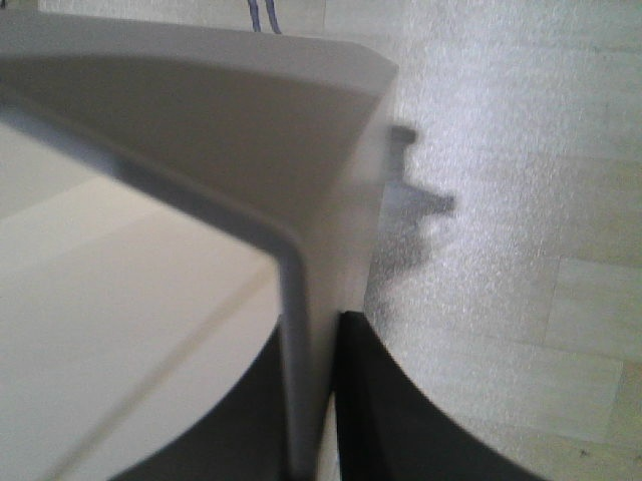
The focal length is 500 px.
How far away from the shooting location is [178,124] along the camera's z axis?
0.241 feet

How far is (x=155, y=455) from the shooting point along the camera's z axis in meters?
0.07

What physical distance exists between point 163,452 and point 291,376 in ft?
0.08

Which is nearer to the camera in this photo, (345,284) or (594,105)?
(345,284)

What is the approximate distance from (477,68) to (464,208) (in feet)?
0.60

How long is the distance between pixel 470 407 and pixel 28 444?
64.9 centimetres

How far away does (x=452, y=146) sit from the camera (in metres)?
0.67

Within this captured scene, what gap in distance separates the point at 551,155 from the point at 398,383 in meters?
0.64

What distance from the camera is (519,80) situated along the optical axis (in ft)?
2.11

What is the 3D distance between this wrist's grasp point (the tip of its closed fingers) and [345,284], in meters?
0.02

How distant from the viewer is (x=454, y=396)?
2.392ft

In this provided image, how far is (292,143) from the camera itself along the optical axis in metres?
0.08

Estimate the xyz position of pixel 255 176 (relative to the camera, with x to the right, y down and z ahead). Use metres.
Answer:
(-0.009, -0.006, 0.067)

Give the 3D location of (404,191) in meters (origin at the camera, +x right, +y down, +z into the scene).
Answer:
(0.114, -0.043, 0.696)

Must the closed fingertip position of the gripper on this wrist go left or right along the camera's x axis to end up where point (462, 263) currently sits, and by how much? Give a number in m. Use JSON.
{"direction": "right", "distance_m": 0.194}

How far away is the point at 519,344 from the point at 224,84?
69.1cm

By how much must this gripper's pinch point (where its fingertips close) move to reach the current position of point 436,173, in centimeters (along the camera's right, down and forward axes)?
(15.5, -9.7, 56.2)

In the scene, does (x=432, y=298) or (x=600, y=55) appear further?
(x=432, y=298)

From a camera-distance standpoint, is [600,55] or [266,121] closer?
[266,121]

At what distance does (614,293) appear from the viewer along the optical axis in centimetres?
65.9

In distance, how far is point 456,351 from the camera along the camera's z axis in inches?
28.23

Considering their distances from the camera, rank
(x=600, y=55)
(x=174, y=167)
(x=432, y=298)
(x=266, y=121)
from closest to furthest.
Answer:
(x=174, y=167)
(x=266, y=121)
(x=600, y=55)
(x=432, y=298)

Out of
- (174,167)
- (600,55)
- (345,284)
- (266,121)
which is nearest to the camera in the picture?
(174,167)

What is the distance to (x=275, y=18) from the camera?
69.5 cm

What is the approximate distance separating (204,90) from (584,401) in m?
0.76

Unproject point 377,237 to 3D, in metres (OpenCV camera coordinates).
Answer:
(0.078, 0.022, 0.708)

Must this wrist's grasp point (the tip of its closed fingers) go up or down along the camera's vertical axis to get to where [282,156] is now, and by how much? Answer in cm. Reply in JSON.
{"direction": "up", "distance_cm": 4.0}
